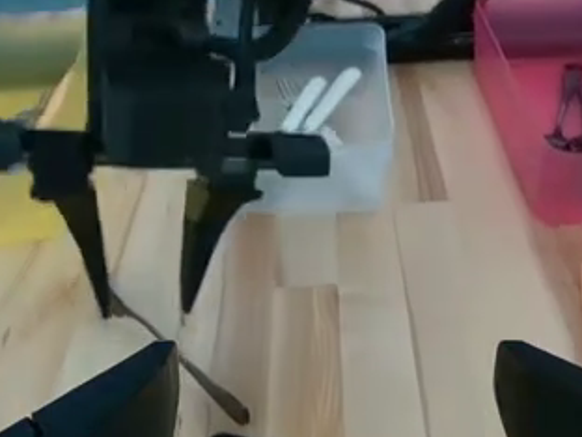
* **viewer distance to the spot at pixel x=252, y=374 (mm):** 359
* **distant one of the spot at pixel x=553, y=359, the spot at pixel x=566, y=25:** spot at pixel x=566, y=25
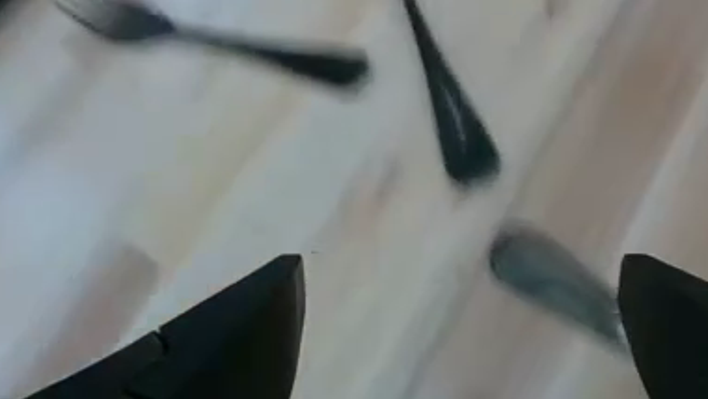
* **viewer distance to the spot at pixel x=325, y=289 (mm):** 193
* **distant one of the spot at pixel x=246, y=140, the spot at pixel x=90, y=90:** spot at pixel x=90, y=90
